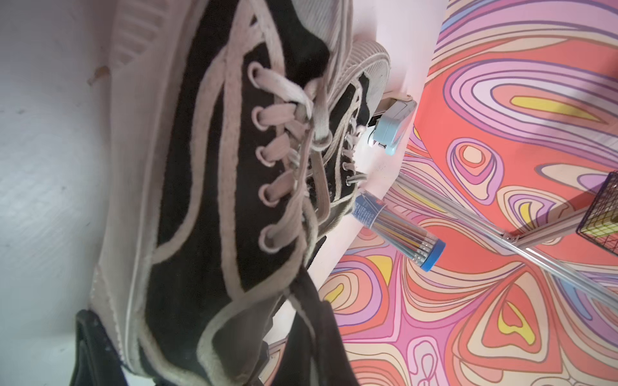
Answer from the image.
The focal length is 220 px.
Who's farther from the camera here, point (88, 42) or point (349, 373)? -> point (88, 42)
which one closer to camera, point (247, 31) or point (523, 261)? -> point (247, 31)
I'd like the distance from the camera to point (501, 198). Report lengths in centimeters. Round it. Leave out the unit. -> 66
Give me the range from the camera to point (478, 111). Report lengths in centimeters. Round it. Leave out the unit. -> 52
Please report the distance between the lens and point (445, 53). Report lengths in centimeters. Round it. Leave out the unit. -> 46
